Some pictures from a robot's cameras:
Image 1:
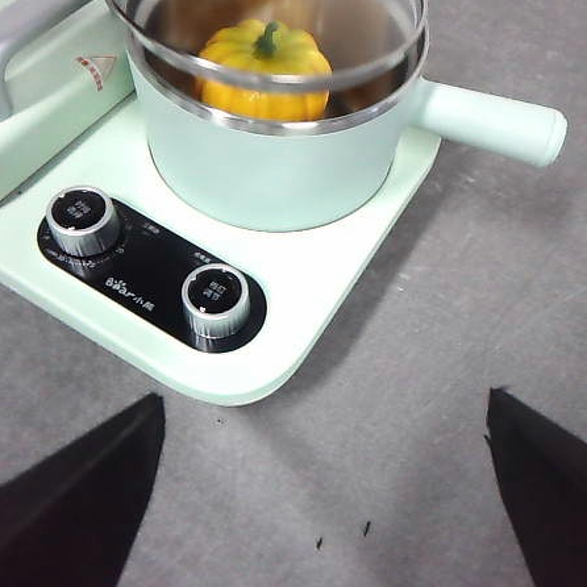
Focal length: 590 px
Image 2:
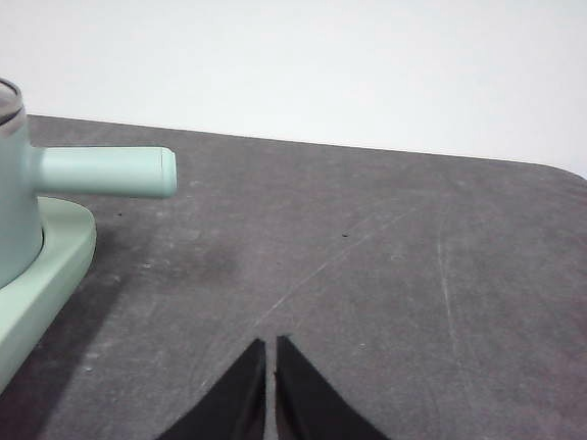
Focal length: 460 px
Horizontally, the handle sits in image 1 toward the right.
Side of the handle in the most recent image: left.
